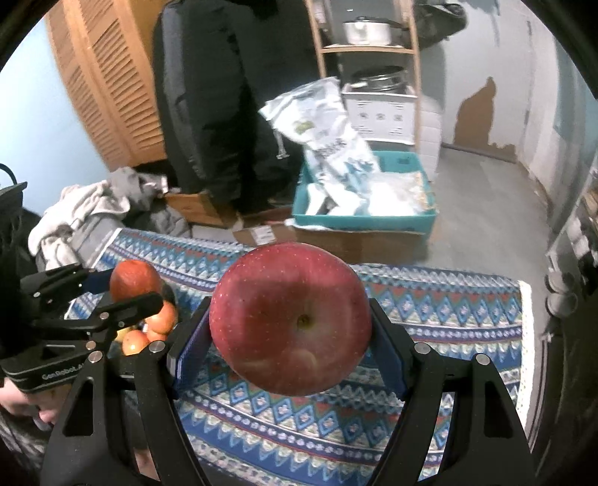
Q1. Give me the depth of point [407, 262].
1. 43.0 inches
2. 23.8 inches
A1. 2

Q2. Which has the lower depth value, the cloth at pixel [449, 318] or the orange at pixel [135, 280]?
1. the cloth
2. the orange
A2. 2

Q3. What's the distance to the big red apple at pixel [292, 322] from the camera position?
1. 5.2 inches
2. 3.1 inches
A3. 2

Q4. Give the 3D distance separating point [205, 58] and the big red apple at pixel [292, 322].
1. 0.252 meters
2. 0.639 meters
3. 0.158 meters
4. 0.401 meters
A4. 2

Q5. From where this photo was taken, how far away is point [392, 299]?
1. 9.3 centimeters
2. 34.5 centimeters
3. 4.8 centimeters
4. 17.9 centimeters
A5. 2

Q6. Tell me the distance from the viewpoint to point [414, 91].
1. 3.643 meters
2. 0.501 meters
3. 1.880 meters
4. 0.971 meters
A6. 2

